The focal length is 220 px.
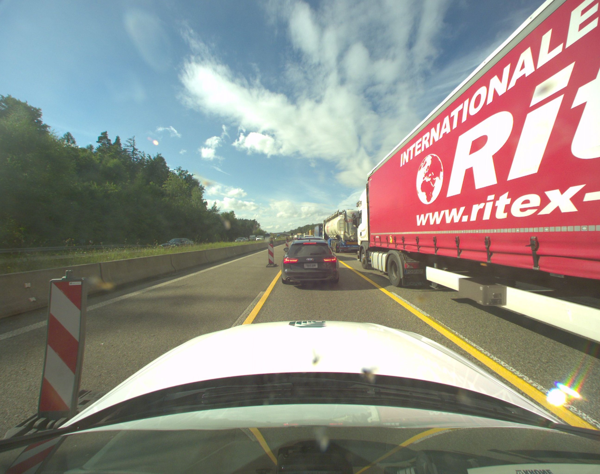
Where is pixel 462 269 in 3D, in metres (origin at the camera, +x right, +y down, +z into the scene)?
(3.21, 0.67, 4.56)

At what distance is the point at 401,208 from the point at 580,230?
156 inches

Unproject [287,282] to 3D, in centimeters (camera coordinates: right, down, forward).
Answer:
(-48, 136, 665)

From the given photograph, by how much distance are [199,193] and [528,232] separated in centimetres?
6218

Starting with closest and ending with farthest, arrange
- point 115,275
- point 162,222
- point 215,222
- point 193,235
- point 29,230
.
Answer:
point 115,275 → point 29,230 → point 162,222 → point 193,235 → point 215,222

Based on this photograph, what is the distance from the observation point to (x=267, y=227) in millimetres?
11850

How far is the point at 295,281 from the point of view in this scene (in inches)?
260

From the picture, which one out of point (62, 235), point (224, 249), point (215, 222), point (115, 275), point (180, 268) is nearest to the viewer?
point (115, 275)

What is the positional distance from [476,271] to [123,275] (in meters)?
9.92

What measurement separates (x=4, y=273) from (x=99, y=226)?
3336 cm

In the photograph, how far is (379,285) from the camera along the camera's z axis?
22.2ft

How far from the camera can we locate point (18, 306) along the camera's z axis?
4.73 m

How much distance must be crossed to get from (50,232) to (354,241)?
33.5 metres

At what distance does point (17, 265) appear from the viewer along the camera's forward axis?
18.9ft

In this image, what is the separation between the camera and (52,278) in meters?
5.50

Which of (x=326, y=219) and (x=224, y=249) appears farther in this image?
(x=326, y=219)

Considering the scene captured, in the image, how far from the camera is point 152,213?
40.2m

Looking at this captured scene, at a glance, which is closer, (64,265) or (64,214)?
(64,265)

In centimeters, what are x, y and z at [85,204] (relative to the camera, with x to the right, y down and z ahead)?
(-2828, -392, 2910)

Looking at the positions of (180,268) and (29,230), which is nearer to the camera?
(180,268)

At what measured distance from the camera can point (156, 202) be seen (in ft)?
148

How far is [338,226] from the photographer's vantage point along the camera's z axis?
19179 millimetres

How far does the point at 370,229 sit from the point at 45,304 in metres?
9.51
